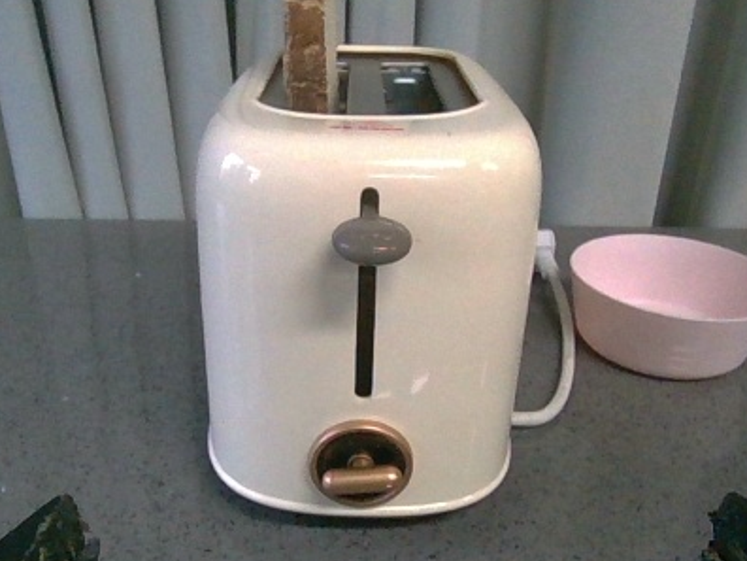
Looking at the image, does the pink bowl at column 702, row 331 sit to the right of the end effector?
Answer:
Yes
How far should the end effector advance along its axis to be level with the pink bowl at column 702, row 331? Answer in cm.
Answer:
26.0 centimeters ahead.
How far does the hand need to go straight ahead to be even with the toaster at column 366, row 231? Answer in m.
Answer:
Around 0.132 meters to go.
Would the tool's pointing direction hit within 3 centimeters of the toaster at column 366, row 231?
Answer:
Yes
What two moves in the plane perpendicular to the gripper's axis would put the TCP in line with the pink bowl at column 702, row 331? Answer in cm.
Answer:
Shift 19.0 centimeters right and 11.6 centimeters down.
